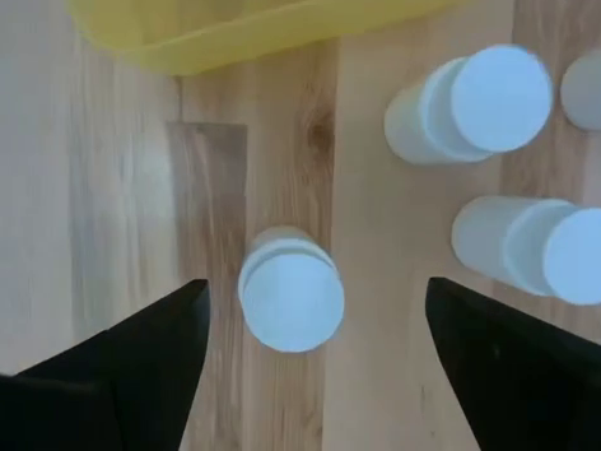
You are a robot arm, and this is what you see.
How far does the yellow basket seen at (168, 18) sit to either side of the jaws? Answer in a sentence. The sideways correction needed to align the end effector with the yellow basket is 0.067 m to the left.
How much further along its pointing direction must the tool tip go to reach the level of the yellow basket? Answer in a sentence. Looking down the gripper's axis, the fingertips are behind the yellow basket by 0.122 m.
